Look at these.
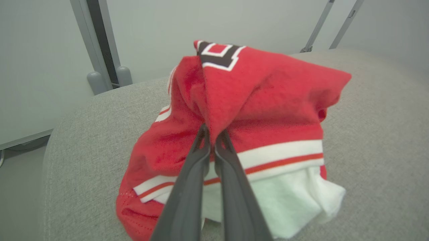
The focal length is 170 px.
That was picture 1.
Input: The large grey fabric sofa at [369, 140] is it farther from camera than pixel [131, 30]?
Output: No.
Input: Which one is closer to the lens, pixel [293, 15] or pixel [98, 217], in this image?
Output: Pixel [98, 217].
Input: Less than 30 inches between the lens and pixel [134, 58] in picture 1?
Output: Yes.
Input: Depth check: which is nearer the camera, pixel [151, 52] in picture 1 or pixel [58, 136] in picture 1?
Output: Pixel [58, 136] in picture 1.
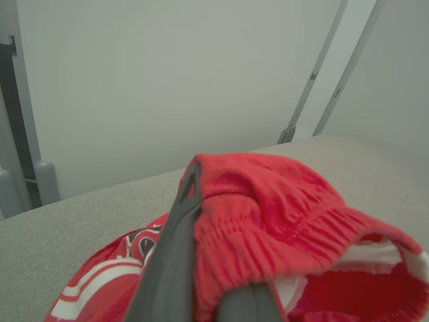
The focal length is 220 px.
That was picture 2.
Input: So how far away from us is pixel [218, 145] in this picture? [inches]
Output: 33 inches.
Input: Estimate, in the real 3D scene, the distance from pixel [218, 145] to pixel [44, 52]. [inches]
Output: 23 inches.
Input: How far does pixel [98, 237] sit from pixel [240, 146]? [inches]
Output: 30 inches.
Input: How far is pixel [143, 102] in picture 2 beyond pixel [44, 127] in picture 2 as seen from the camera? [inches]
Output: 4 inches.
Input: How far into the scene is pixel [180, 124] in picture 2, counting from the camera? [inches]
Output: 26 inches.
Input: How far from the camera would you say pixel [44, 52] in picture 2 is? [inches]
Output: 14 inches.
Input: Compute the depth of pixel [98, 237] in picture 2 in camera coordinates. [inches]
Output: 9 inches.
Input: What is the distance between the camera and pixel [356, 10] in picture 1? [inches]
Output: 29 inches.
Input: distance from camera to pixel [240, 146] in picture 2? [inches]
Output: 37 inches.
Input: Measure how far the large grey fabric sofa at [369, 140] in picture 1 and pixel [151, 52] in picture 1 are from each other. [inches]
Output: 22 inches.
